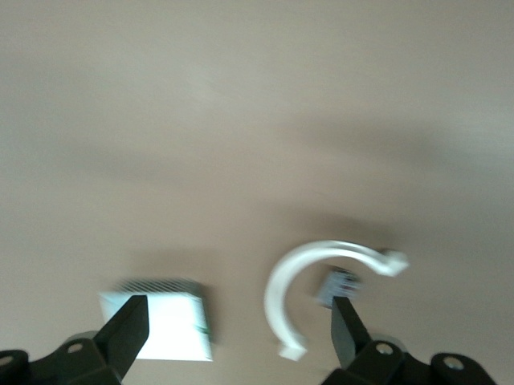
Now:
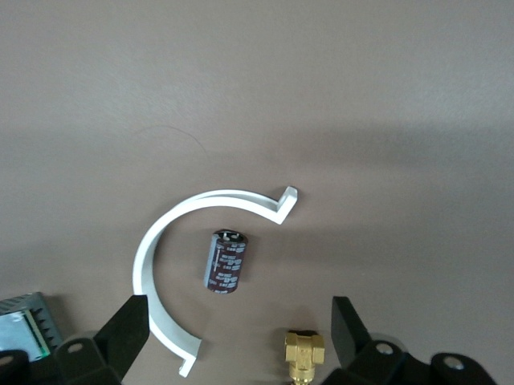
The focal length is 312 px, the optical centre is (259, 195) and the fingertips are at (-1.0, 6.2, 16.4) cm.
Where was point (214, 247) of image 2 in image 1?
[328, 278]
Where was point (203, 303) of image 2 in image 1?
[311, 313]
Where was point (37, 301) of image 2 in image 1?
[197, 289]
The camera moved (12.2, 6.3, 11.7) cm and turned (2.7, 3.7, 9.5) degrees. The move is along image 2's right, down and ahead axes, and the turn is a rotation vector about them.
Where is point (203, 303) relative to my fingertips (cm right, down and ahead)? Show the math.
Match in image 1: (311, 313)
Lens distortion: small
Corrected for the turn = (311, 313) rotated by (-2.7, -3.7, -9.5) degrees = (311, 320)
Shift in x = 311 - 203 = 108 px
Pixels from centre = 311 - 259 = 52 px
Depth = (focal length * move right - pixels from centre * move ahead) / shift = (312 * 12.2 - 52 * 11.7) / 108 = (3806.4 - 608.4) / 108 = 3198 / 108 = 29.6 cm
Right of the camera = (x - centre x) * depth / focal length = (203 - 259) * 29.6 / 312 = -5.3 cm
Down from the camera = (y - centre y) * depth / focal length = (303 - 195) * 29.6 / 312 = 10.2 cm
From the fingertips = (right, down, depth) - fingertips = (-5.3, 10.2, 29.6) - (-1.0, 6.2, 16.4) = (-4.3, 4.0, 13.2) cm
Between the fingers? no
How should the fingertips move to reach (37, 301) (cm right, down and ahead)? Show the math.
Match in image 1: (197, 289)
Lens distortion: small
Corrected for the turn = (197, 289) rotated by (-2.7, -3.7, -9.5) degrees = (193, 318)
Shift in x = 193 - 37 = 156 px
Pixels from centre = 193 - 259 = -66 px
Depth = (focal length * move right - pixels from centre * move ahead) / shift = (312 * 12.2 - (-66) * 11.7) / 156 = (3806.4 - (-772.2)) / 156 = 4578.6 / 156 = 29.4 cm
Right of the camera ≈ -21.2 cm
Down from the camera ≈ 10.1 cm
From the fingertips = (right, down, depth) - fingertips = (-21.2, 10.1, 29.4) - (-1.0, 6.2, 16.4) = (-20.2, 3.9, 13.0) cm
Between the fingers? no
